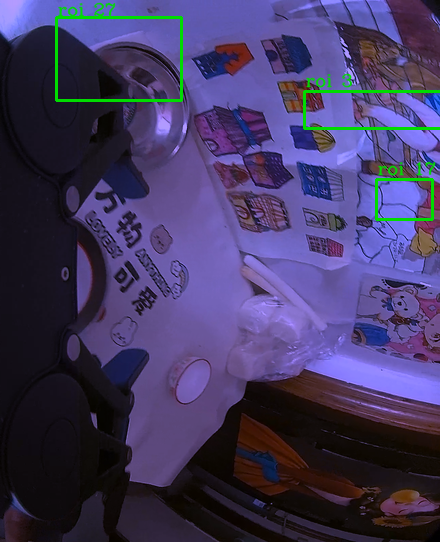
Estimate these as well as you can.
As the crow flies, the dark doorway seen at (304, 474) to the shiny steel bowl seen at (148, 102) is 126.2 cm.
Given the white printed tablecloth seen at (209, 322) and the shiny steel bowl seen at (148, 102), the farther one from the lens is the white printed tablecloth.
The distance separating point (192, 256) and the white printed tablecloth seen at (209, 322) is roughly 13.9 cm.
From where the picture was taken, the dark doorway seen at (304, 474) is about 74.9 cm away.
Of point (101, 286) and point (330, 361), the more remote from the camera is point (330, 361).
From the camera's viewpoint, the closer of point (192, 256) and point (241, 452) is point (192, 256).
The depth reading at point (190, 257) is 39.6 cm.
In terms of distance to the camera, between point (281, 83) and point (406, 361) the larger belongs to point (406, 361).
